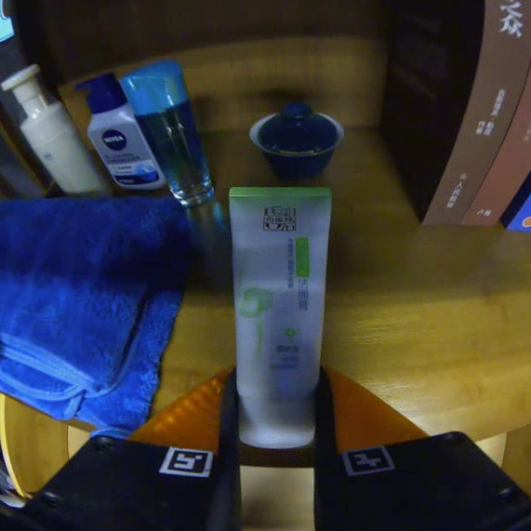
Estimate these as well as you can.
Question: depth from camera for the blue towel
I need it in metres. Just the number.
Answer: 0.143

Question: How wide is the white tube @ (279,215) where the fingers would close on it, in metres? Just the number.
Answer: 0.033

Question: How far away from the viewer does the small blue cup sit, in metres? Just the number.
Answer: 0.213

